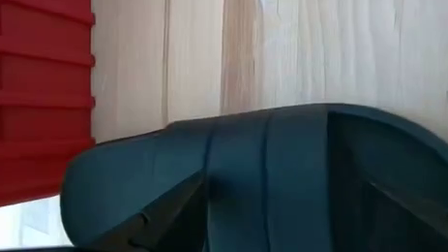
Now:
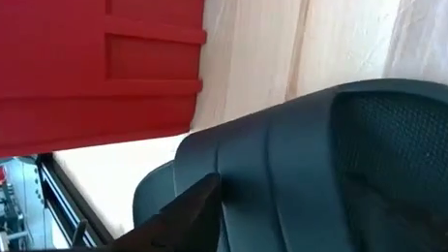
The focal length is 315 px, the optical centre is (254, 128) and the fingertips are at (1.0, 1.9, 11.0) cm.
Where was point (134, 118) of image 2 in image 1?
[26, 177]
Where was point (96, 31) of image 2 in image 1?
out of view
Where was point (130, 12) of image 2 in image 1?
[19, 85]
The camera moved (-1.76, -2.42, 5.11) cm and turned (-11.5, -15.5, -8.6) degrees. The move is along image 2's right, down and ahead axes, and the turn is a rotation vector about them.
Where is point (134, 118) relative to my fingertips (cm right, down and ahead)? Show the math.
Match in image 1: (26, 177)
Lens distortion: small
With the camera's turn undone = (26, 177) rotated by (11.5, 15.5, 8.6) degrees = (137, 87)
Parallax in y = 87 − 118 = -31 px
Pixels from centre = 87 − 128 = -41 px
Depth = (focal length × move down − pixels from centre × move ahead) ÷ parallax = (315 × (-2.42) − (-41) × 5.11) ÷ (-31) = (-762.3 − (-209.51)) ÷ (-31) = -552.79 ÷ (-31) = 17.8 cm
Right of the camera = (x − centre x) × depth ÷ focal length = (134 − 254) × 17.8 ÷ 315 = -6.8 cm
Down from the camera = (y − centre y) × depth ÷ focal length = (118 − 128) × 17.8 ÷ 315 = -0.6 cm
From the fingertips = (right, down, depth) − fingertips = (-6.8, -0.6, 17.8) − (1.0, 1.9, 11.0) = (-7.8, -2.5, 6.8) cm
Is that point where the fingertips would close? no
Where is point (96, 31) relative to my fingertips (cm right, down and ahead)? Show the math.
Match in image 1: out of view, so can't triangulate
Depth by eye ≈ 15.5 cm
Right of the camera = (x − centre x) × depth ÷ focal length = (96 − 254) × 15.5 ÷ 315 = -7.8 cm
Down from the camera = (y − centre y) × depth ÷ focal length = (31 − 128) × 15.5 ÷ 315 = -4.8 cm
From the fingertips = (right, down, depth) − fingertips = (-7.8, -4.8, 15.5) − (1.0, 1.9, 11.0) = (-8.8, -6.7, 4.5) cm
Is that point where the fingertips would close? no
